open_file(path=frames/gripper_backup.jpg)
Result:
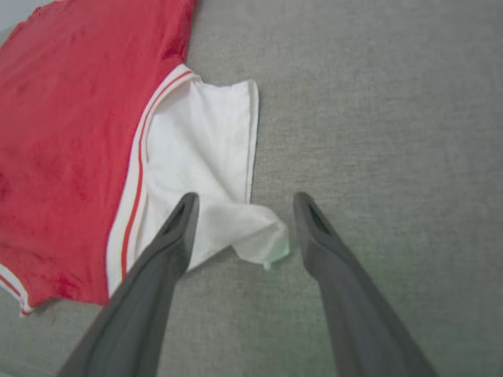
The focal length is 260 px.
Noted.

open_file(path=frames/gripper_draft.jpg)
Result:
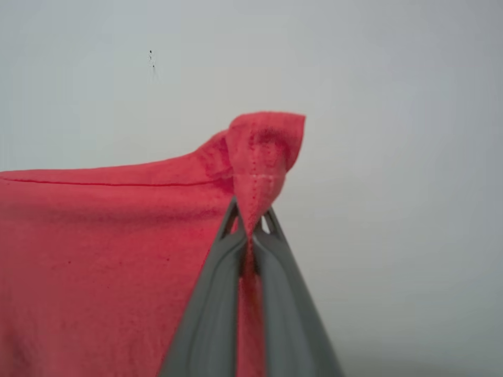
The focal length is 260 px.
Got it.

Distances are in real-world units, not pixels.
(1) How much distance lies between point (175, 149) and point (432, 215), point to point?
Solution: It's about 0.466 metres.
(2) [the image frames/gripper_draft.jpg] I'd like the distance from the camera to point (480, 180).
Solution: Close to 0.374 metres.
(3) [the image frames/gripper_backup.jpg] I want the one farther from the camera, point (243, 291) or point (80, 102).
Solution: Point (80, 102), it's more distant.
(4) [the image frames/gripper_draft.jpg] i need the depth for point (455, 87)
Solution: Estimated at 0.352 metres.
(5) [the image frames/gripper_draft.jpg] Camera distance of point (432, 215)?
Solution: 0.407 metres, roughly.
